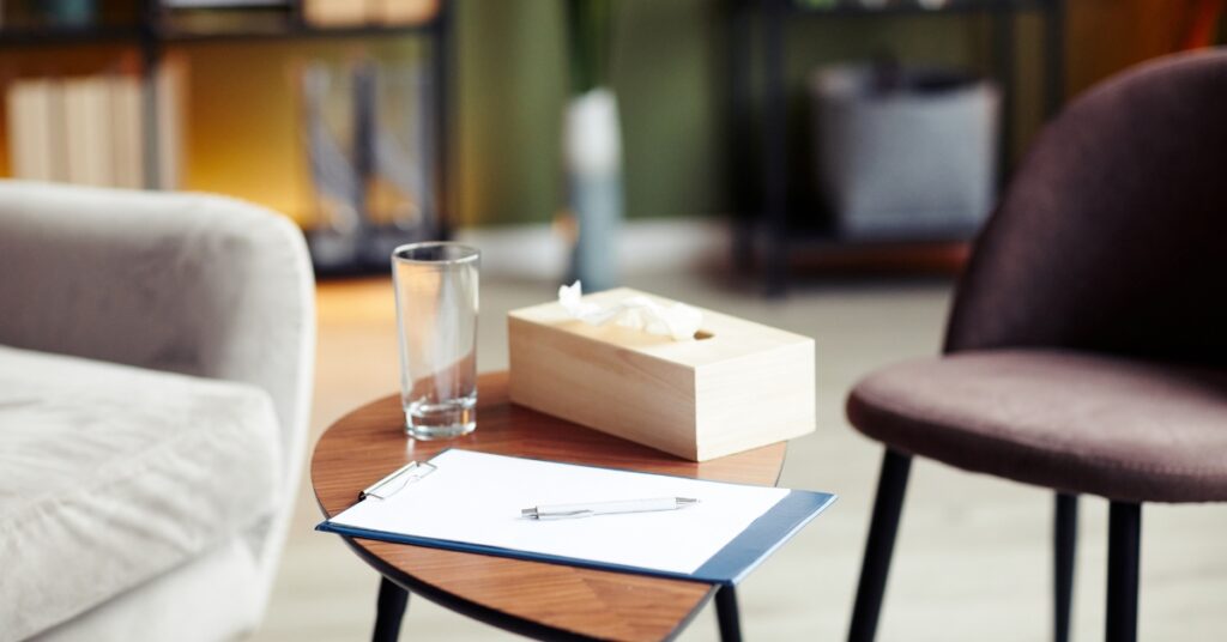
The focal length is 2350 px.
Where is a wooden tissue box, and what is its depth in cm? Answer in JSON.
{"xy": [664, 380], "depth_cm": 183.7}
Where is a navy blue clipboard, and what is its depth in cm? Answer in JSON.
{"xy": [709, 571], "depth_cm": 161.1}
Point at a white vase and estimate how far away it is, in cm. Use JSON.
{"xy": [594, 186], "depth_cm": 439.2}
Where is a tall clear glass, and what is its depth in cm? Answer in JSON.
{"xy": [439, 338], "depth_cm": 190.0}
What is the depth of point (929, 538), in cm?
293.9
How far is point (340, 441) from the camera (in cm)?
191.3
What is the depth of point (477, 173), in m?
4.681
